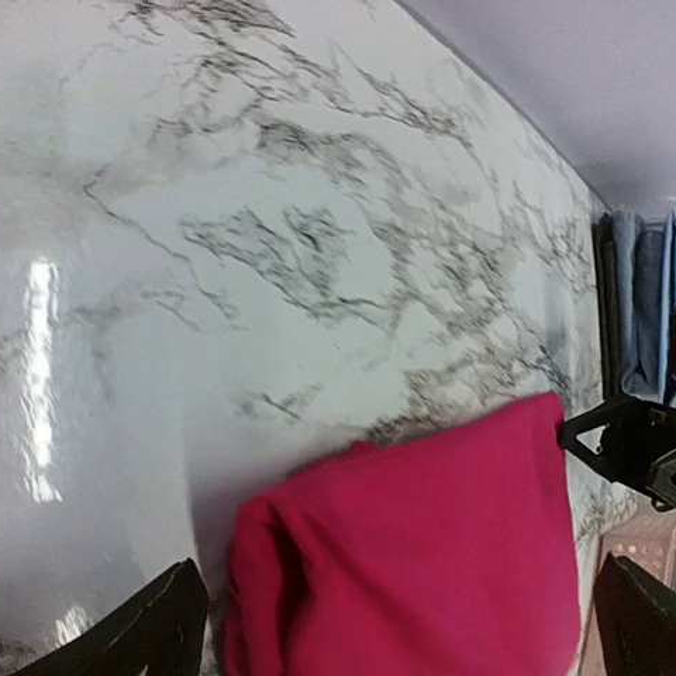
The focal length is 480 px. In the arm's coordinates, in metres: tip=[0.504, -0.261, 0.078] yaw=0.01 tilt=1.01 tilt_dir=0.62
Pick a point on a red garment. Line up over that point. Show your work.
Red garment: at (420, 556)
Spot straight below the gripper: (258, 544)
Gap right in the image ≈ 0.076 m
Gap up in the image ≈ -0.026 m
Image right, in the arm's axes = (cos(yaw), sin(yaw)) = (cos(0.01), sin(0.01)) = (1.000, 0.010)
Image up, in the arm's axes = (-sin(yaw), cos(yaw)) = (-0.010, 1.000)
Move = gap right * image right + gap up * image up = 0.076 * (1.000, 0.010) + (-0.026) * (-0.010, 1.000) = (0.076, -0.025) m
Goal = tip + move = (0.504, -0.261) + (0.076, -0.025) = (0.580, -0.286) m
Length of the move = sqrt(0.076^2 + (-0.025)^2) = 0.080 m
Lined up before moving (within 0.02 m)? 0.080 >= 0.02, so no
